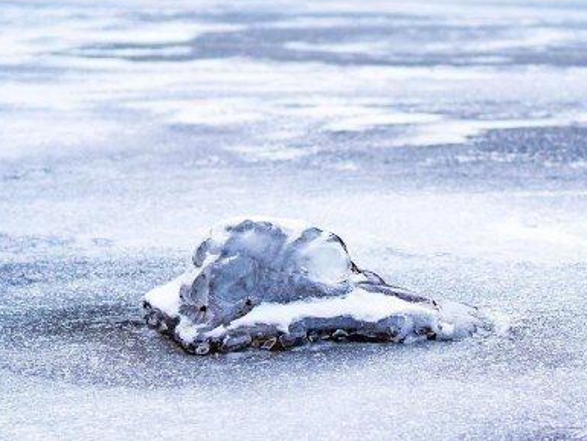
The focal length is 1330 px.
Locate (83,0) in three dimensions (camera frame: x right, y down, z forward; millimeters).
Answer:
(-2282, -2386, 14822)

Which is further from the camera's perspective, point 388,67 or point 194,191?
point 388,67

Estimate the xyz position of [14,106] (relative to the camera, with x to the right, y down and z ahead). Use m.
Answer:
(-1.67, -0.68, 8.15)

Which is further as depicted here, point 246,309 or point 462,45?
point 462,45

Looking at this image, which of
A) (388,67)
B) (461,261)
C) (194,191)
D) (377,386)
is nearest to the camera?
(377,386)

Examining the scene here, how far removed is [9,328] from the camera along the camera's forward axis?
12.8 ft

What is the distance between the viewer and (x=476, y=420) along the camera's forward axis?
120 inches

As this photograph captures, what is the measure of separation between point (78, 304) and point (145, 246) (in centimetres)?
72

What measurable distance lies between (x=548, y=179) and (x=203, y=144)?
1.91 meters

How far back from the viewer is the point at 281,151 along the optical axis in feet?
21.5

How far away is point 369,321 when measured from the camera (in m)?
3.65

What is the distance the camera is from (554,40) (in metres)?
10.7

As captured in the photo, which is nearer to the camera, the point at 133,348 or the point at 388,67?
the point at 133,348

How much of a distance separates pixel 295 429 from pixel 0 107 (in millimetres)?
5462

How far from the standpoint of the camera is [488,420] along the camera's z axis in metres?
3.06

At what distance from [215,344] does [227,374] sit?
189 millimetres

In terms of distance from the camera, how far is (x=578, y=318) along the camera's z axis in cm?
380

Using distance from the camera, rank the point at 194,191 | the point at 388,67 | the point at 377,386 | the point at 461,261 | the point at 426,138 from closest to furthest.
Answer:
the point at 377,386 → the point at 461,261 → the point at 194,191 → the point at 426,138 → the point at 388,67

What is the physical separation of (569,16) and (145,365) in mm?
9895

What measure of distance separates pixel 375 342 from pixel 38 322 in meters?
1.02

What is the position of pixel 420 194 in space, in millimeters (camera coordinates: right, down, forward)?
(526, -108, 5525)

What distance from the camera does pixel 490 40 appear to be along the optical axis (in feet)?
35.4

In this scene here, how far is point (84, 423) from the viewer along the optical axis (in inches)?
124
